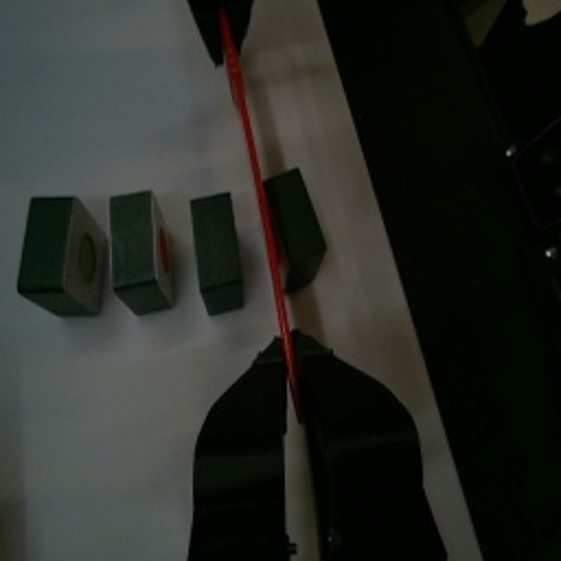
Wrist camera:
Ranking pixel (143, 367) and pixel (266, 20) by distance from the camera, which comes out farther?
pixel (266, 20)
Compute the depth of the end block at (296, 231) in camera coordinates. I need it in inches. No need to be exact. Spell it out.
six inches
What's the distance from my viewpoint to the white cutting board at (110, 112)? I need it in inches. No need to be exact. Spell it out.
eight inches
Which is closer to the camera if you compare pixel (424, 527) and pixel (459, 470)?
pixel (424, 527)
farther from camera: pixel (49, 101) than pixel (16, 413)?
yes
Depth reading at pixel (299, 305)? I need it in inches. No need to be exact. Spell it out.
seven inches
